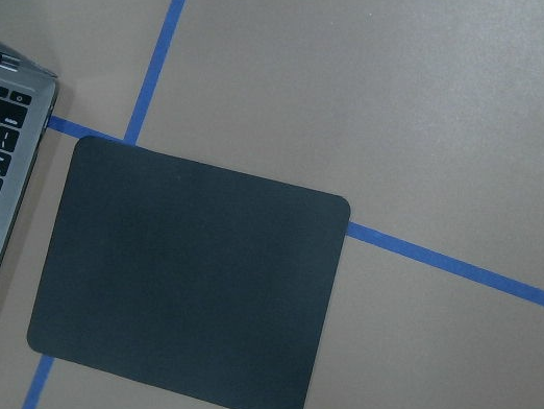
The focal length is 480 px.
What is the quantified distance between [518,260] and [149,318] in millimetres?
262

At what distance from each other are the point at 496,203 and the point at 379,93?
0.11 metres

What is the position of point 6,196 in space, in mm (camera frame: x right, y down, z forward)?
(-196, -6, 347)

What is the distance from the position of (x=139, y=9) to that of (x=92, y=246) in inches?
7.11

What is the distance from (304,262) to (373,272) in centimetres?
4.9

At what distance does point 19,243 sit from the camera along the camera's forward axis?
352 millimetres

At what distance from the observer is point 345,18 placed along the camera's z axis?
1.163 feet

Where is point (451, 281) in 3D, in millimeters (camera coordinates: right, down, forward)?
(125, 53, 339)

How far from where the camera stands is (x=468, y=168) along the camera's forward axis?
34.4cm

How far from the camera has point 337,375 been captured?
0.34 meters

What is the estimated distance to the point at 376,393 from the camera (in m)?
0.34

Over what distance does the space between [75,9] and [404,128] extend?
26.2cm

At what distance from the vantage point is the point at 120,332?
13.54 inches

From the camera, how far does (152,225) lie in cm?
34.9

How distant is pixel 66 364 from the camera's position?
34.4 centimetres

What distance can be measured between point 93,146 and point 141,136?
0.04 metres

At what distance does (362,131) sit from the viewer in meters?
0.35

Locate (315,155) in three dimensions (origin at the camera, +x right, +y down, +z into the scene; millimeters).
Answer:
(31, -35, 348)
